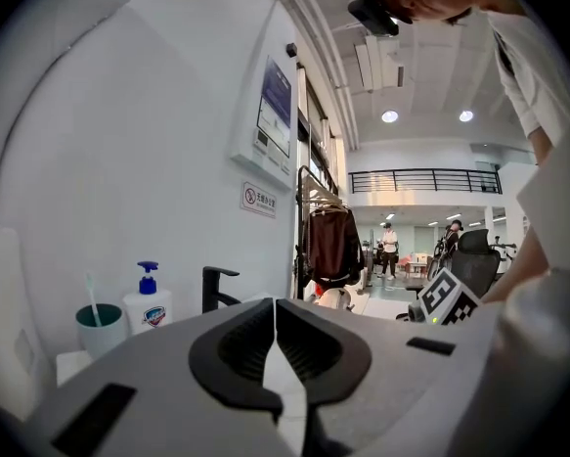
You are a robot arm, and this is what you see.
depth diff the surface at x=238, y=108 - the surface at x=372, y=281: -3.261 metres
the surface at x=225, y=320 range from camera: 0.074 metres
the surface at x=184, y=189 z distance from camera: 0.346 metres
